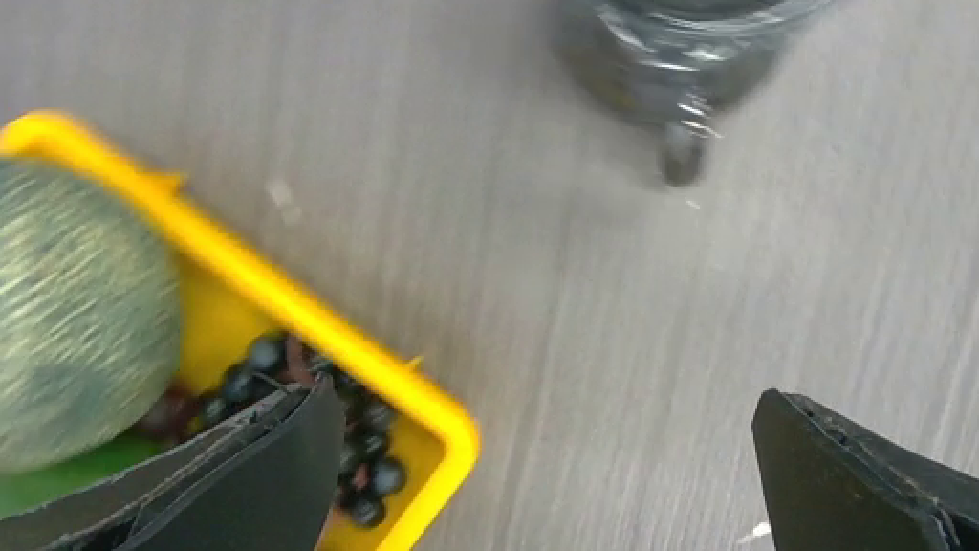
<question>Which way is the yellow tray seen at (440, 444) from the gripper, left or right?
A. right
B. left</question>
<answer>B</answer>
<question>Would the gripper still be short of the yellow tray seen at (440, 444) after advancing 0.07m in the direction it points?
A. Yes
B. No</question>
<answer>A</answer>
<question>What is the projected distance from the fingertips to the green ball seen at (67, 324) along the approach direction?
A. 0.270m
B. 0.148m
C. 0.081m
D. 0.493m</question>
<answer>C</answer>
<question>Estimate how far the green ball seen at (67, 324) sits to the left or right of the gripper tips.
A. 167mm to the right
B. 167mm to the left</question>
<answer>B</answer>
